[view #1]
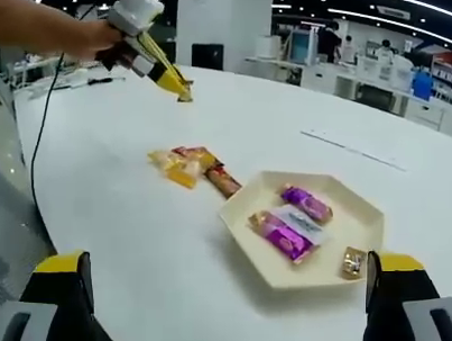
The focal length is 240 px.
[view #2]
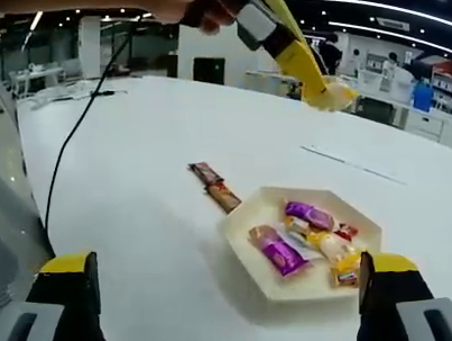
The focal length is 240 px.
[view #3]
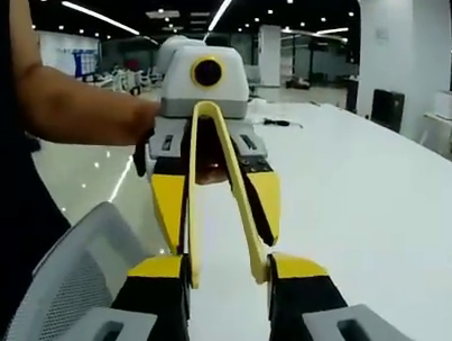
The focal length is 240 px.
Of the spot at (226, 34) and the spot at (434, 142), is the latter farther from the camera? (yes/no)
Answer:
no
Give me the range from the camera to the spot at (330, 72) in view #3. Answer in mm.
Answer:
4978 millimeters
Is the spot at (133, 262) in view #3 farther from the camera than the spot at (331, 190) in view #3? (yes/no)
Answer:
no
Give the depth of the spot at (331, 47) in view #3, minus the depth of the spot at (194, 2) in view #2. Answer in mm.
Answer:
4539 millimeters
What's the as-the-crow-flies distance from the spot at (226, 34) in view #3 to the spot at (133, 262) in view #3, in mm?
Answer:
6064 millimeters
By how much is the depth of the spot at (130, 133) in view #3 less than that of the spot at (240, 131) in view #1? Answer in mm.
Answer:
265 millimeters
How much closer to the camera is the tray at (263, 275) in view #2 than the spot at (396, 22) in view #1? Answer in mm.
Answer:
3781 millimeters
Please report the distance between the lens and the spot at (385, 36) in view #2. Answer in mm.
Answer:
4422 millimeters
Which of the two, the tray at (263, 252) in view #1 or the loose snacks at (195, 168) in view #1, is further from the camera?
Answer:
the loose snacks
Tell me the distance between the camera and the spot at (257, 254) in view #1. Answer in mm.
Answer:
251 millimeters
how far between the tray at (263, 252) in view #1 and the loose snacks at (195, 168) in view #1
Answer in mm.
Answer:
179 millimeters
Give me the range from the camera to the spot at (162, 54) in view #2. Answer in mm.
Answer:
4967 millimeters
